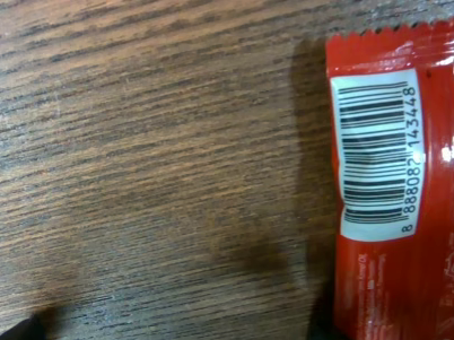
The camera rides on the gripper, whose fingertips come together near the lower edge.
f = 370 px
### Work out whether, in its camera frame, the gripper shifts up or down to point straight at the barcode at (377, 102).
Up

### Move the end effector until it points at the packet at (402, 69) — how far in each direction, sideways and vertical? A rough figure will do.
Right: 4 cm and up: 7 cm

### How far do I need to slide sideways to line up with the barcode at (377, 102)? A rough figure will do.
Right: 4 cm

